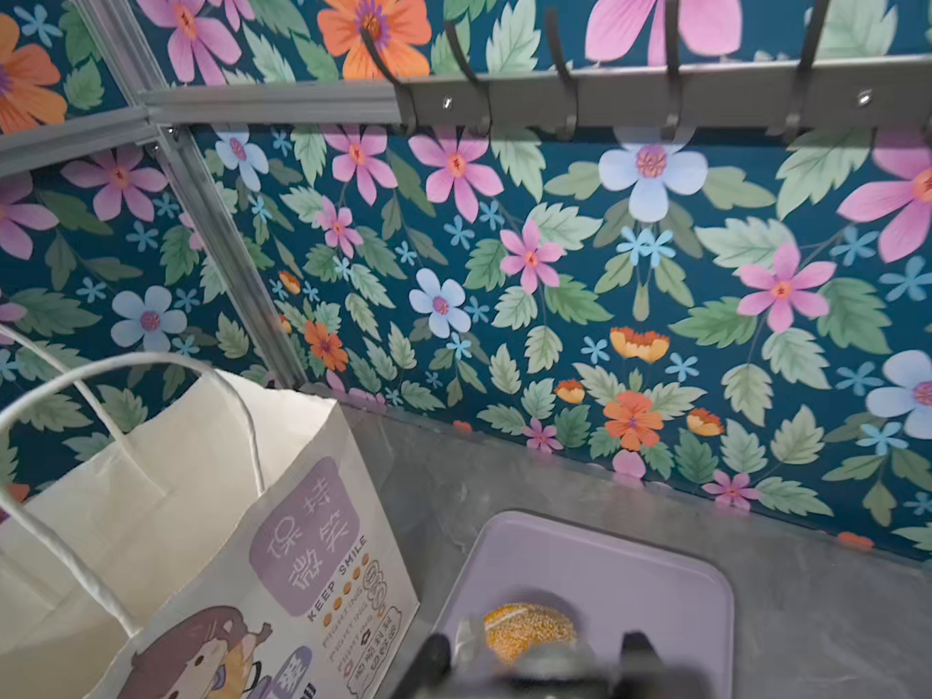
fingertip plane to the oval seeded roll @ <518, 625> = 208 mm.
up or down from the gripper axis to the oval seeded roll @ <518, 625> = Down.
